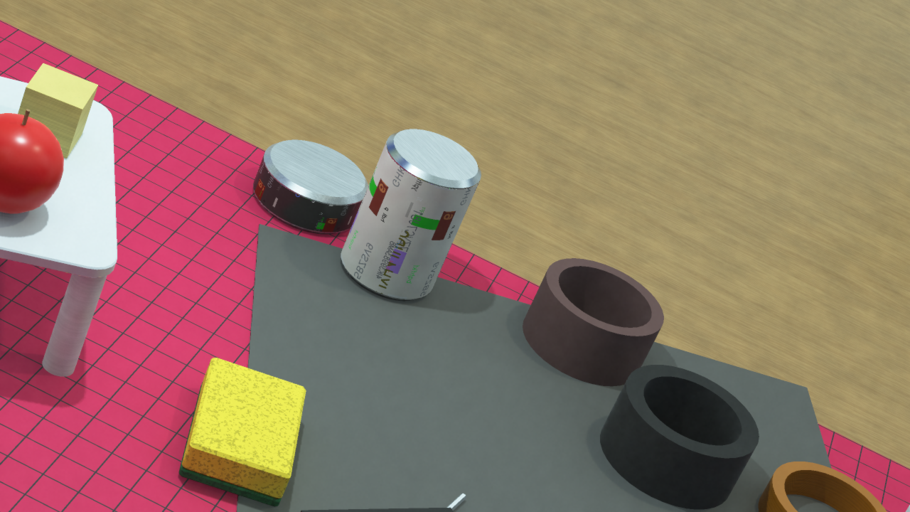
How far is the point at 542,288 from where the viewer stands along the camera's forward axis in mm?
1607

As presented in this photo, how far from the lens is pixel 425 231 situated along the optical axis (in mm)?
1559

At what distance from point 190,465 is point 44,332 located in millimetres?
155

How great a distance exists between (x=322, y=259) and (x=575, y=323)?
19.5 cm

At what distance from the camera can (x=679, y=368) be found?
5.139 feet

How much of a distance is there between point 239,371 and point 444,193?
23.0 centimetres

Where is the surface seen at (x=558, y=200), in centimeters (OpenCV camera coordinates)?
(15.7, -8.5, 324.8)

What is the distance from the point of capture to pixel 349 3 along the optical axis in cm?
355.9

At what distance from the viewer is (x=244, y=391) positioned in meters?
1.384

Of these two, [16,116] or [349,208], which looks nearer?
[16,116]

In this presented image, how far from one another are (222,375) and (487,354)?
258 millimetres

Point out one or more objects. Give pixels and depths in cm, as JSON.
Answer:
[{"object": "can", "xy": [310, 186], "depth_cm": 162.0}]

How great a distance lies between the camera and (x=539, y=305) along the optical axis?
160.6 centimetres

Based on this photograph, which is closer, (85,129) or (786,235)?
(85,129)

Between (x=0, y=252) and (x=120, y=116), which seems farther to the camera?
(x=120, y=116)

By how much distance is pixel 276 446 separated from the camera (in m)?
1.348

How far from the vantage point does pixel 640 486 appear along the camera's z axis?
1504 mm

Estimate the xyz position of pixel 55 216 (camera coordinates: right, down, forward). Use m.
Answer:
(-0.251, -0.025, 1.351)
